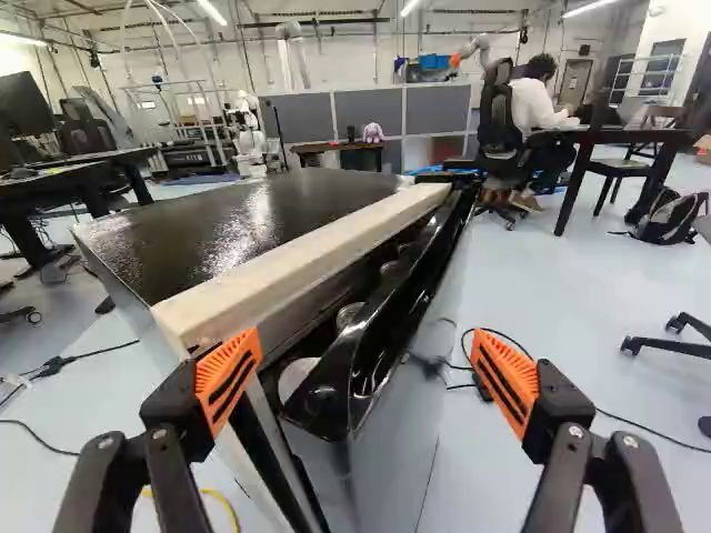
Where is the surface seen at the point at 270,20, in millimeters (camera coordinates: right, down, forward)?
(-2121, -5672, 5749)

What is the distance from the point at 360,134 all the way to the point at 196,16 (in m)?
5.27

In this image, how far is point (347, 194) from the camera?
41.2 centimetres

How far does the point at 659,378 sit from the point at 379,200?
1.39 m

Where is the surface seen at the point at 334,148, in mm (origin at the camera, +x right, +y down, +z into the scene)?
(-340, -1391, 2871)

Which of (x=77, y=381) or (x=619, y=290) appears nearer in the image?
(x=77, y=381)

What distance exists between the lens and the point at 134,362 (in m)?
1.17

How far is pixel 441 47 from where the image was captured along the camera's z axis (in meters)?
6.42

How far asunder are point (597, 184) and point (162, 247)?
4614mm

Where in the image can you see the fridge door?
(406, 445)

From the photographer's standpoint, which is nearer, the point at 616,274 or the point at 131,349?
the point at 131,349

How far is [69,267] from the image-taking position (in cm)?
206.8

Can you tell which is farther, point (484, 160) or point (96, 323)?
point (484, 160)

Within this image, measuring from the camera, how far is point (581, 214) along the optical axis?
252.6 centimetres

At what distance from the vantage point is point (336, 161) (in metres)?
3.32

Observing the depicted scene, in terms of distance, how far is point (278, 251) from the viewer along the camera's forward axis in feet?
0.81

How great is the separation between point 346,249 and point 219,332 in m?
0.13

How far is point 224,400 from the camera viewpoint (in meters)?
0.14
